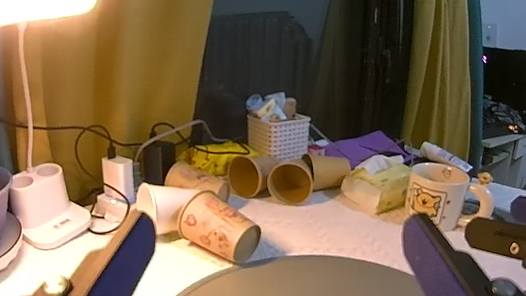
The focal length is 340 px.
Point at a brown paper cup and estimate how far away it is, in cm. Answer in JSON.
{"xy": [209, 221], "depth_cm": 37.9}
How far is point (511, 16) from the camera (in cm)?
176.4
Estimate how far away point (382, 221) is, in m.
0.50
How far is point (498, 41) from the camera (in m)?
1.83
